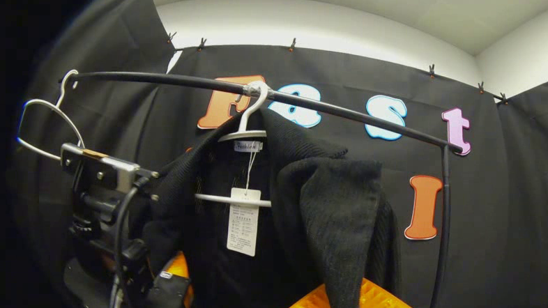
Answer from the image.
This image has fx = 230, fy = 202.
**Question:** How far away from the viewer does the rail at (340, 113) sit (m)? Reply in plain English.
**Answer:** The rail at (340, 113) lies at roughly 0.367m from the camera.

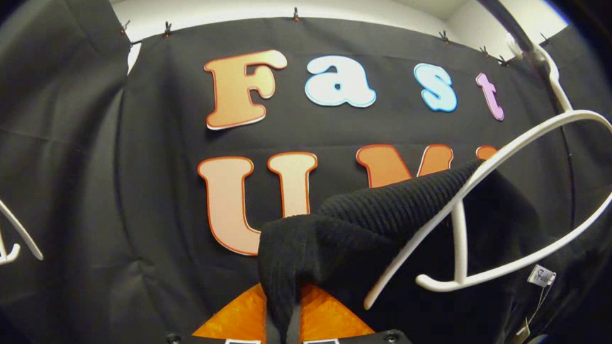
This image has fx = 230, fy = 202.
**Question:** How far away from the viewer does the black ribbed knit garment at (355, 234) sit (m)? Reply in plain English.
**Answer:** The black ribbed knit garment at (355, 234) lies at roughly 0.123m from the camera.

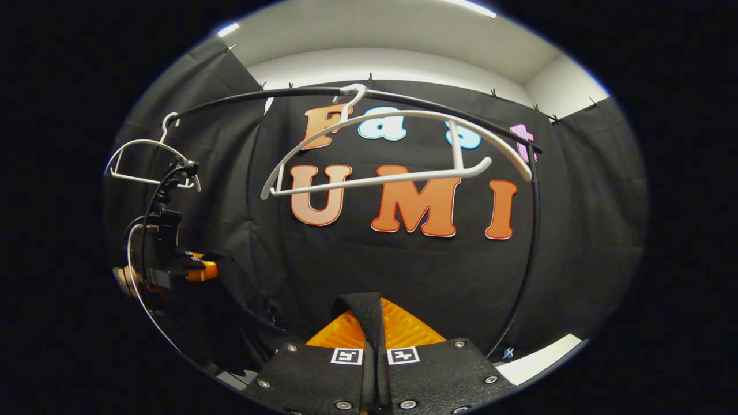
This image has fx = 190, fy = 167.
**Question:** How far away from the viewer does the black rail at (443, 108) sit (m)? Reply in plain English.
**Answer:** The black rail at (443, 108) lies at roughly 0.268m from the camera.

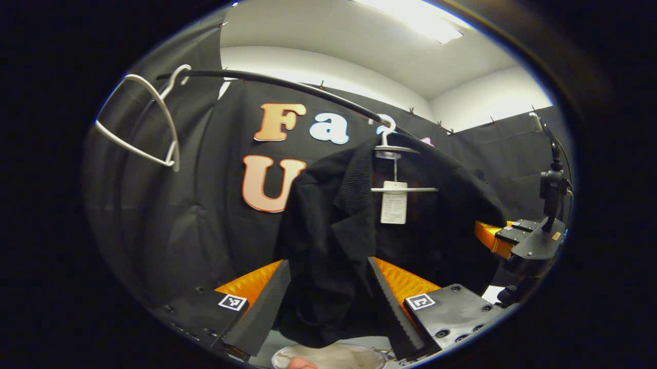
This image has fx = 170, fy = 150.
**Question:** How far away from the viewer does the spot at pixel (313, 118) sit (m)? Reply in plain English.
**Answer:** The spot at pixel (313, 118) lies at roughly 0.921m from the camera.

